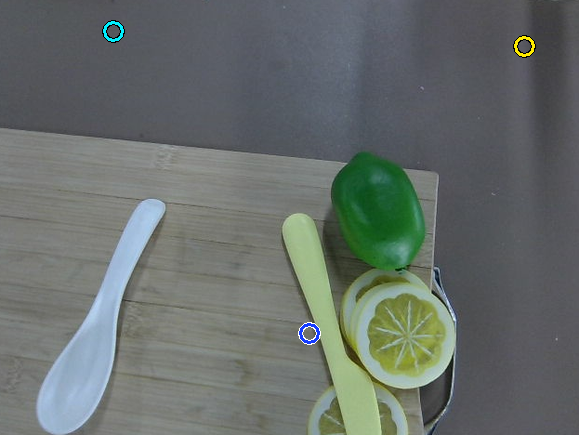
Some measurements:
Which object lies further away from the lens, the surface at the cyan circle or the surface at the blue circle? the surface at the cyan circle
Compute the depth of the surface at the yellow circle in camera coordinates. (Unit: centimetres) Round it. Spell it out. thirty-two centimetres
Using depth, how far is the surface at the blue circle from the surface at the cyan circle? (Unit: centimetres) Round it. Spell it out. twenty-eight centimetres
